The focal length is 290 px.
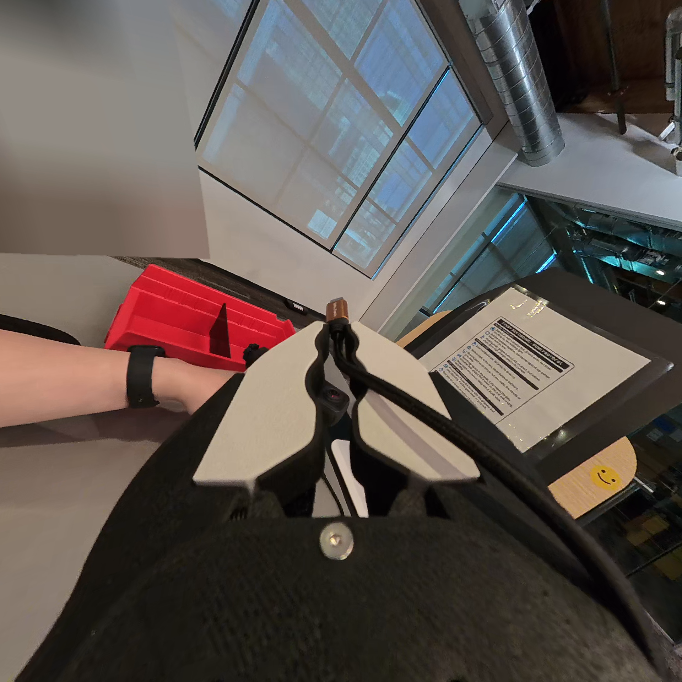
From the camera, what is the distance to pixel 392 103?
8.863ft

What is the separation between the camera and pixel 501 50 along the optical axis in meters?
2.093

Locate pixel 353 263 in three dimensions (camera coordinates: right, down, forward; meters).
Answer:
(0.159, -0.955, 3.506)

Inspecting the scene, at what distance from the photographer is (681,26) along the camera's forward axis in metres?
1.561

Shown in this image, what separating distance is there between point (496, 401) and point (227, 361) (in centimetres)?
38.3

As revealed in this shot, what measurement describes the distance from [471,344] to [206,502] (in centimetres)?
47.7

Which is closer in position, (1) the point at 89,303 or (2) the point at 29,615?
(2) the point at 29,615

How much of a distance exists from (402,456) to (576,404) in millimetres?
398

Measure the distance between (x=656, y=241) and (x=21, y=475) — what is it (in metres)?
4.273

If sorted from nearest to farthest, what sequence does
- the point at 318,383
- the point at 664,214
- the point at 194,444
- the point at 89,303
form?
the point at 194,444 < the point at 318,383 < the point at 89,303 < the point at 664,214

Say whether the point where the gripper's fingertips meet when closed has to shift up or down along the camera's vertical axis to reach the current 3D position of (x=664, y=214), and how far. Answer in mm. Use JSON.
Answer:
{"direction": "up", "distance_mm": 908}

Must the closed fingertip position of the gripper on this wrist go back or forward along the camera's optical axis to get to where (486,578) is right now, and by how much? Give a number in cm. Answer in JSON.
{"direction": "back", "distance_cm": 10.0}

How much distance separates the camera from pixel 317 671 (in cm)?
3.7

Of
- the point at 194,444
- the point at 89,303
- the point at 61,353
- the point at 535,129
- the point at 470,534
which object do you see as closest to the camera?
the point at 470,534

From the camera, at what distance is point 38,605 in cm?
21.0

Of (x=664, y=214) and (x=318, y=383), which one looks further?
(x=664, y=214)

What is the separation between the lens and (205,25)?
1.969m

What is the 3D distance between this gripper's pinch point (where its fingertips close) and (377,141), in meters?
3.363

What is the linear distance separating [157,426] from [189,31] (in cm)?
283.6

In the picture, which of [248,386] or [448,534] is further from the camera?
[248,386]

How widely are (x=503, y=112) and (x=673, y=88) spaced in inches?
60.94

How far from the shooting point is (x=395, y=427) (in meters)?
0.076

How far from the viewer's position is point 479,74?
2.757m

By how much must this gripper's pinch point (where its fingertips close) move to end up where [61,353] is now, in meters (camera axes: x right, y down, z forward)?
(-0.255, 0.018, 0.117)

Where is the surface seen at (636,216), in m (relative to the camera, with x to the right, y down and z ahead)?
(2.298, -0.965, 2.224)

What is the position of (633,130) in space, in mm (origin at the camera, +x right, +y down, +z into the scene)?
(2414, -1742, 2364)

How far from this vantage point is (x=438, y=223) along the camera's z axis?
3.430 m
